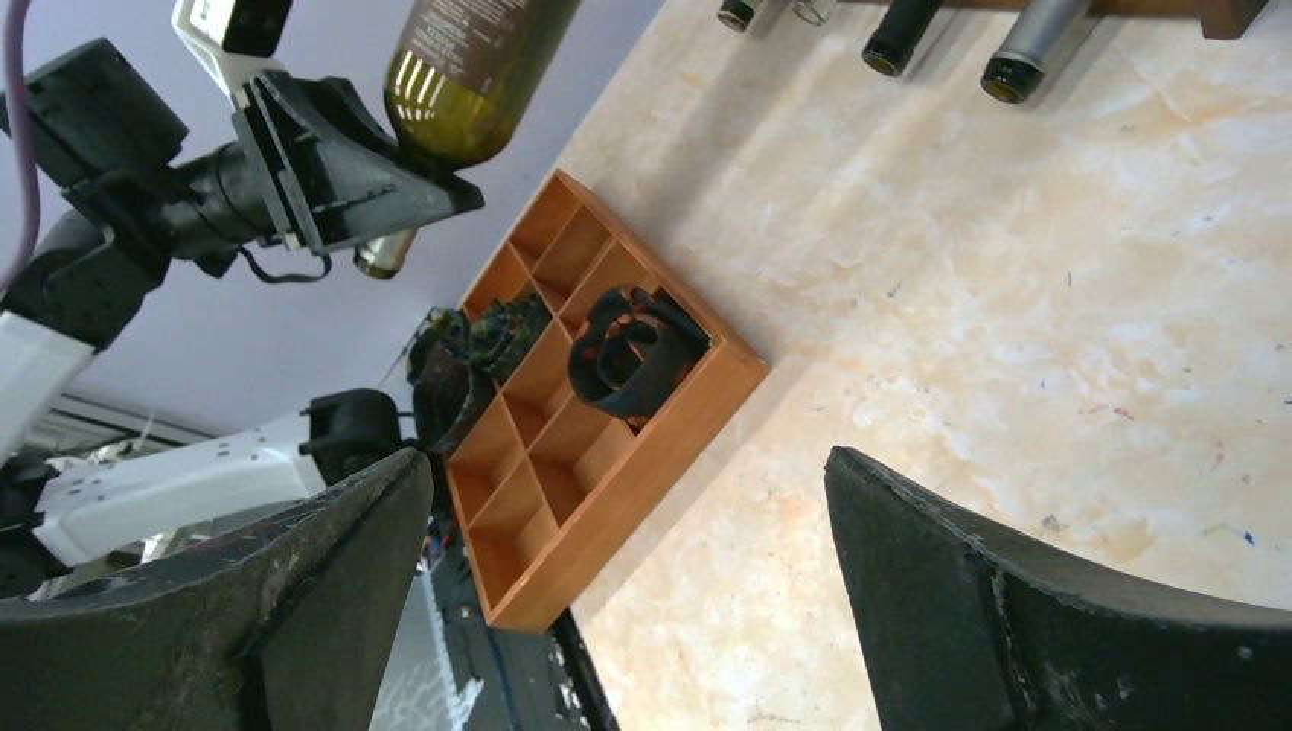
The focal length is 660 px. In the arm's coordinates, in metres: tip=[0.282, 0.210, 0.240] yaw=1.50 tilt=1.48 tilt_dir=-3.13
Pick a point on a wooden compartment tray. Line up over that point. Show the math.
Wooden compartment tray: pixel (562, 478)
Going straight down, the gripper lands at: (979, 623)
Error right in the picture ~ -0.268 m
Error up in the picture ~ 0.143 m
Picture right, in the arm's axes = (cos(yaw), sin(yaw)) = (cos(1.50), sin(1.50)) = (0.071, 0.997)
Picture up, in the arm's axes = (-sin(yaw), cos(yaw)) = (-0.997, 0.071)
Move = error right * picture right + error up * picture up = -0.268 * (0.071, 0.997) + 0.143 * (-0.997, 0.071) = (-0.162, -0.257) m
Goal = tip + move = (0.282, 0.210) + (-0.162, -0.257) = (0.120, -0.047) m
Distance to move = sqrt((-0.162)**2 + (-0.257)**2) = 0.304 m
Lined up already (within 0.02 m)? 0.304 >= 0.02, so no
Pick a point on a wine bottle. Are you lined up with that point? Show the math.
Wine bottle: pixel (1015, 67)
Going straight down, the gripper lands at: (979, 623)
Error right in the picture ~ 0.105 m
Error up in the picture ~ 0.254 m
Picture right, in the arm's axes = (cos(yaw), sin(yaw)) = (cos(1.50), sin(1.50)) = (0.071, 0.997)
Picture up, in the arm's axes = (-sin(yaw), cos(yaw)) = (-0.997, 0.071)
Move = error right * picture right + error up * picture up = 0.105 * (0.071, 0.997) + 0.254 * (-0.997, 0.071) = (-0.246, 0.123) m
Goal = tip + move = (0.282, 0.210) + (-0.246, 0.123) = (0.036, 0.333) m
Distance to move = sqrt((-0.246)**2 + 0.123**2) = 0.275 m
Lined up (within 0.02 m)? 0.275 >= 0.02, so no
